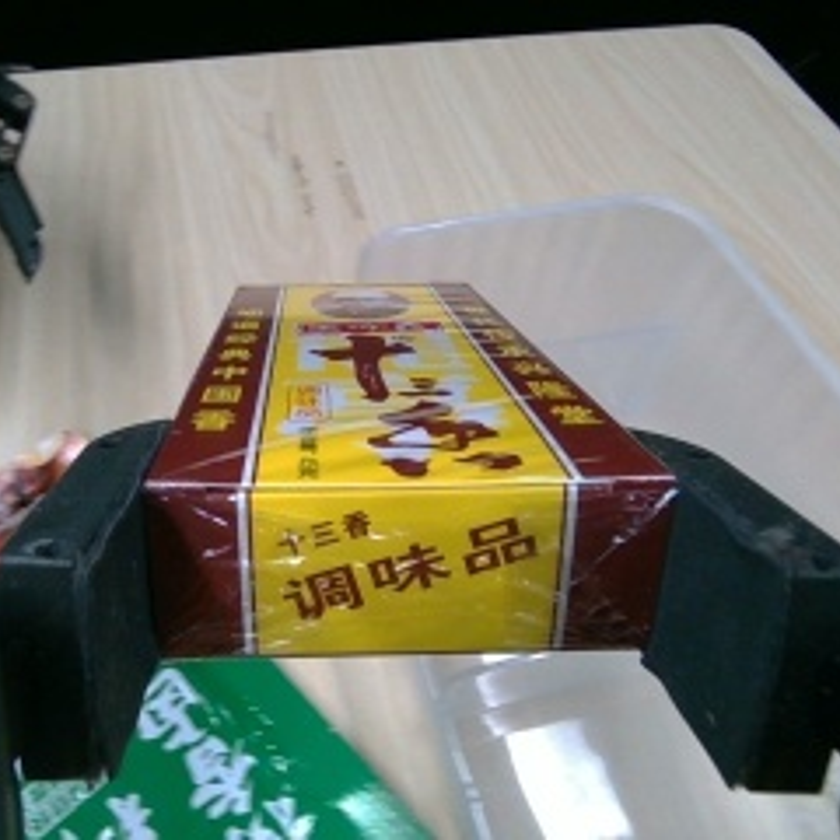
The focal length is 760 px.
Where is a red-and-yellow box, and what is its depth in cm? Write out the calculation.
Location: (407, 502)
Edges: (152, 469), (666, 469)
Span in the image = 666 - 152 = 514 px
Actual span ≈ 5.7 cm
Depth = focal length · actual span / span in the image = 760 · 5.7 / 514 = 8.4 cm
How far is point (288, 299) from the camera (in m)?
0.194
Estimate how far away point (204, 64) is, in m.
0.480
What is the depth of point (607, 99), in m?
0.477
